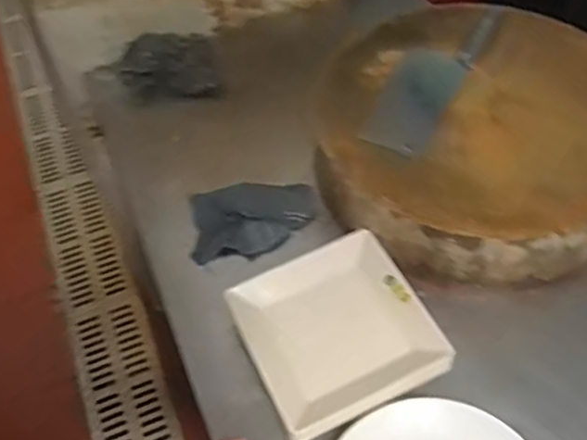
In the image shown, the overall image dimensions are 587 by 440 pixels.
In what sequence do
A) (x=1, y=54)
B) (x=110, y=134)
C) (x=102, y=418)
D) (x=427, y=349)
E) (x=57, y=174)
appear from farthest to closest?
(x=1, y=54), (x=57, y=174), (x=102, y=418), (x=110, y=134), (x=427, y=349)

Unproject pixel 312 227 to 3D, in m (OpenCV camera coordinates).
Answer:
(0.025, 0.010, 0.841)

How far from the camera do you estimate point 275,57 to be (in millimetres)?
1018

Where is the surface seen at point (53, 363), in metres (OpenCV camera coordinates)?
(-0.676, 0.405, 1.782)

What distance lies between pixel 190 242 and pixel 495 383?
41.4 cm

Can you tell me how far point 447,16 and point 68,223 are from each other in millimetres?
1472

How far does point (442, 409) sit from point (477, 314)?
0.172 meters

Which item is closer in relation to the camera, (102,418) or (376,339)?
(376,339)

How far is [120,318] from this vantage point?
1.786 m

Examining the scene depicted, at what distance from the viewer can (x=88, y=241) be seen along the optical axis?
1.924 meters

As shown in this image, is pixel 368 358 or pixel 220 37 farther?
pixel 220 37

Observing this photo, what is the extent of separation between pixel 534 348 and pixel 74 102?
831mm

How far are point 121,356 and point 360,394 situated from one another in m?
1.220

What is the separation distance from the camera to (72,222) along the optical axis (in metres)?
1.980

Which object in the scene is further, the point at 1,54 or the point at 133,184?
the point at 1,54

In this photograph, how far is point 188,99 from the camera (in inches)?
40.69

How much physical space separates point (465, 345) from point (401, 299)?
11.7cm

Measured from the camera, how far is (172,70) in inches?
40.61

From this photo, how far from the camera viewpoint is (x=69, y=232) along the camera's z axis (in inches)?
78.15

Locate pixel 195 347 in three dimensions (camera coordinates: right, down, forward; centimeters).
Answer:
(-11.9, 15.6, 76.6)

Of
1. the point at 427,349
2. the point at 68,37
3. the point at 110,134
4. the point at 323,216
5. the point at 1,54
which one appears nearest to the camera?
the point at 427,349

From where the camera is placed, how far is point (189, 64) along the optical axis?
103.3 centimetres

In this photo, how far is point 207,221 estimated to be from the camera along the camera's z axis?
0.818 m
